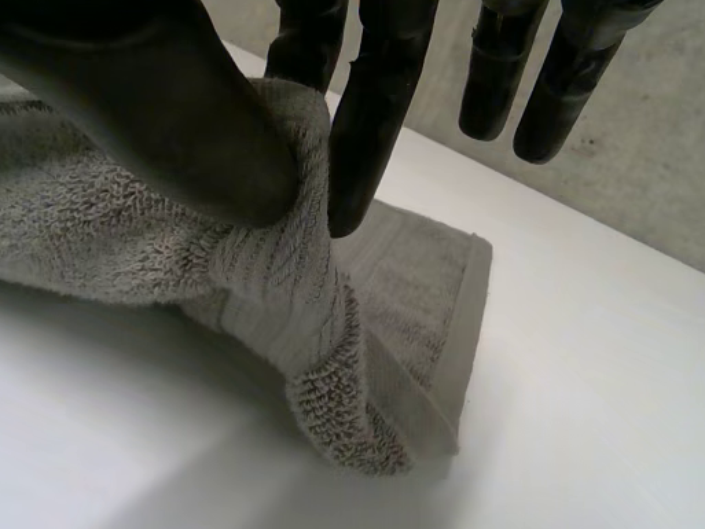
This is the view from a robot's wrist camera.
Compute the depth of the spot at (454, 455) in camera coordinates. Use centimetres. 29.7 centimetres
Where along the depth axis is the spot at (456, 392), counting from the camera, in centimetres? 33.0 centimetres
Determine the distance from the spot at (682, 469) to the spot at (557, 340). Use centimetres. 11.3 centimetres
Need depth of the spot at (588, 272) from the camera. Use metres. 0.525 metres
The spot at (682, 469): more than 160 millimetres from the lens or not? Yes
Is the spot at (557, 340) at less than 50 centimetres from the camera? Yes
